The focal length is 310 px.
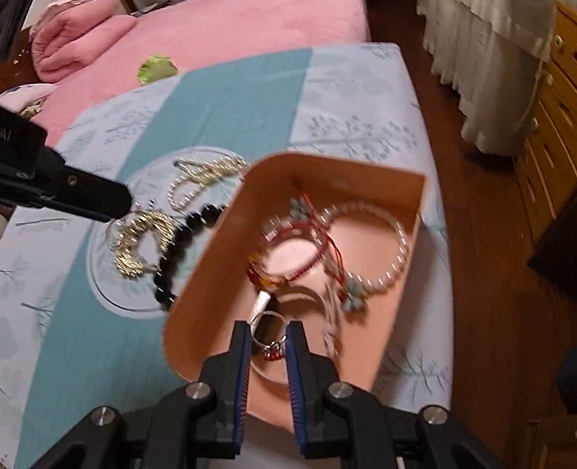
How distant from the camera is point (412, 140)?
277 mm

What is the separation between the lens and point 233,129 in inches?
13.62

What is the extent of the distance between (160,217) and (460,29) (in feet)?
4.409

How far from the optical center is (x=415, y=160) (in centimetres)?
26.3

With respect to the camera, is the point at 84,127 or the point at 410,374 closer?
the point at 410,374

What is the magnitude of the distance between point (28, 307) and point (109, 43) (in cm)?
193.7

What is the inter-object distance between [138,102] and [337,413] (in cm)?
56.3

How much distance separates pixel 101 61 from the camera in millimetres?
1283

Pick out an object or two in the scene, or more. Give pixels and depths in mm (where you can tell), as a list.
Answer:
- red cord bracelet (296, 263)
- pink bed (245, 16): 990 mm
- pearl bracelet (393, 249)
- pink box (214, 265): 211 mm
- green scrap (157, 66): 724 mm

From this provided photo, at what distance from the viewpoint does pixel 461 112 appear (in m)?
1.193

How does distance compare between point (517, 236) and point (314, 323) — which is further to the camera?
point (517, 236)

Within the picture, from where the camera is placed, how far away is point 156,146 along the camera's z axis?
1.214 feet

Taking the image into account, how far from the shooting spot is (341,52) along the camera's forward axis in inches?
15.81

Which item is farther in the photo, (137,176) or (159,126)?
(159,126)

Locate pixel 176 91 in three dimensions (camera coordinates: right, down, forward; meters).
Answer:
(-0.179, -0.236, 0.449)

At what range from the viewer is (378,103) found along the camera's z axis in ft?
1.044

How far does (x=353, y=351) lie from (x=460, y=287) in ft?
2.599

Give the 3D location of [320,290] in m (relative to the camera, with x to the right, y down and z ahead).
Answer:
(0.022, 0.039, 0.217)
